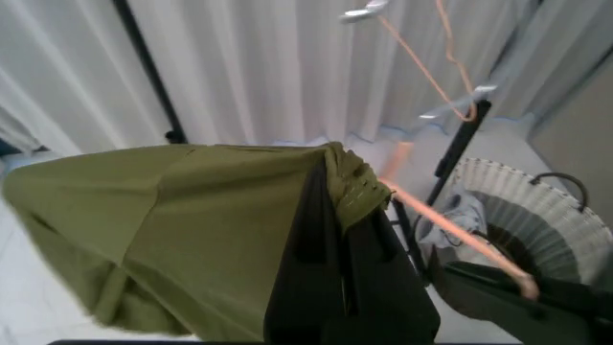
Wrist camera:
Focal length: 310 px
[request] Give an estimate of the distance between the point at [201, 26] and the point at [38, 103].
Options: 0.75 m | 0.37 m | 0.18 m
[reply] 0.75 m
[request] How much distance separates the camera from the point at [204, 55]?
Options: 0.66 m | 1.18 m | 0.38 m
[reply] 1.18 m
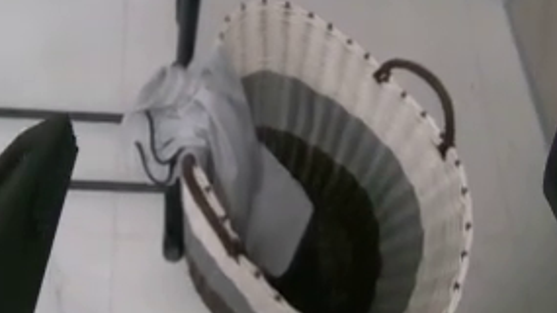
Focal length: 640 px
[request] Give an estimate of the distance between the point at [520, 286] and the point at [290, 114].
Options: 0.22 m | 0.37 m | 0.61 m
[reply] 0.61 m
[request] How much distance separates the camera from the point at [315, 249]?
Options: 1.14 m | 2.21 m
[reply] 1.14 m
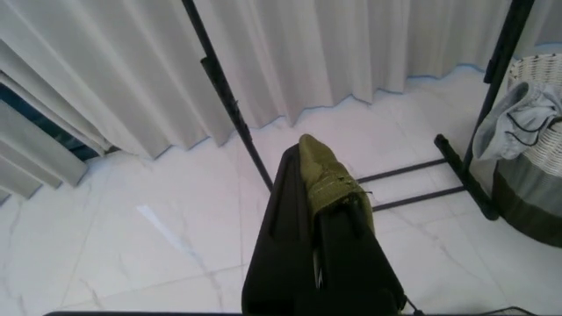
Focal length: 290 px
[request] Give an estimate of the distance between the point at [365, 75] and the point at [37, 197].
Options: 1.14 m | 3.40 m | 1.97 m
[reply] 1.97 m
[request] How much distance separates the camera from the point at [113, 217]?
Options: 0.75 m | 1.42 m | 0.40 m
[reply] 1.42 m
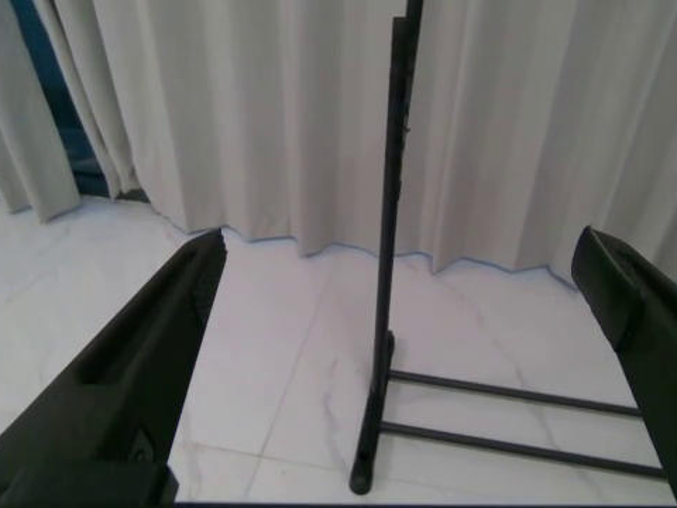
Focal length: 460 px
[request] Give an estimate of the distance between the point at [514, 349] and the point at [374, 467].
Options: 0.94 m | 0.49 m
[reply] 0.49 m
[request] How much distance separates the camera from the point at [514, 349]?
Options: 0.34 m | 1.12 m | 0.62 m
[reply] 1.12 m
